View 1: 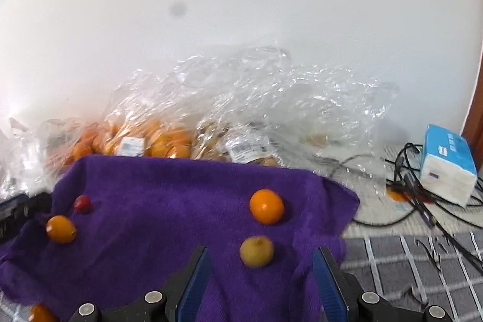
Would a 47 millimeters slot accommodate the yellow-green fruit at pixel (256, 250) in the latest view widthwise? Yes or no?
Yes.

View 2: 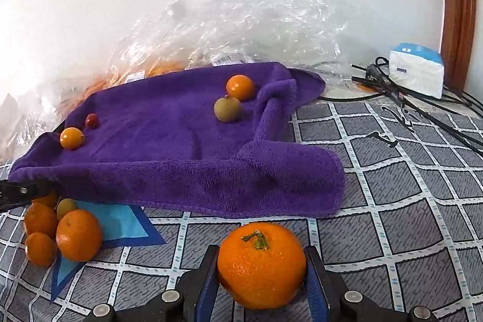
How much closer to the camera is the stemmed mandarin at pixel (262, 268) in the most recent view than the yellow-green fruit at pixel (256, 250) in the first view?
95 millimeters.

